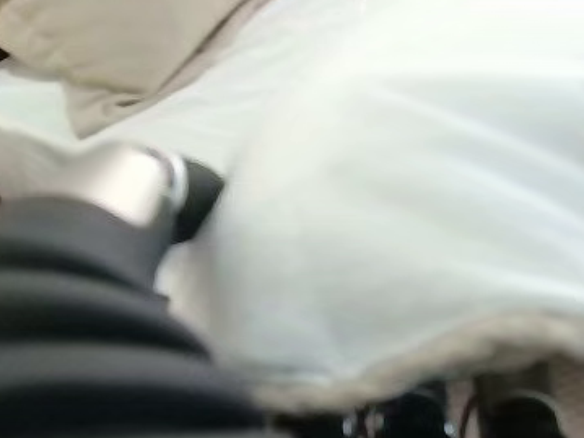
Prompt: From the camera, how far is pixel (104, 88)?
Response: 614 millimetres.

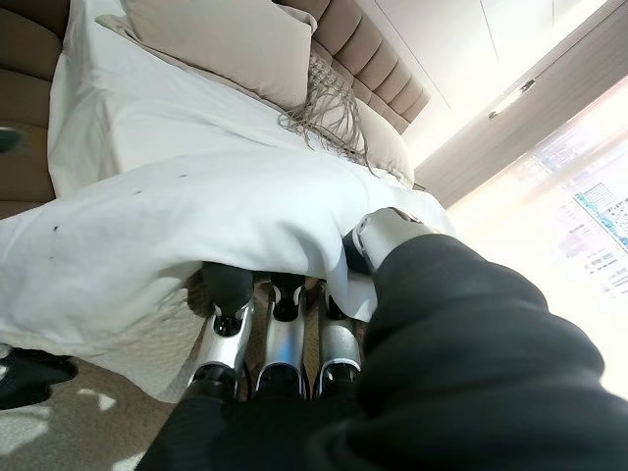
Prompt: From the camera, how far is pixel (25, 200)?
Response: 472 millimetres.

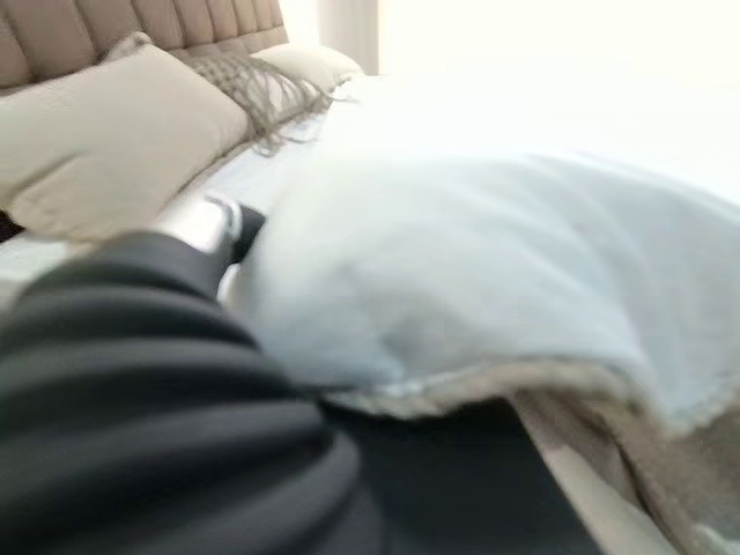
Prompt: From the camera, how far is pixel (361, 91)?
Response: 1291 millimetres.

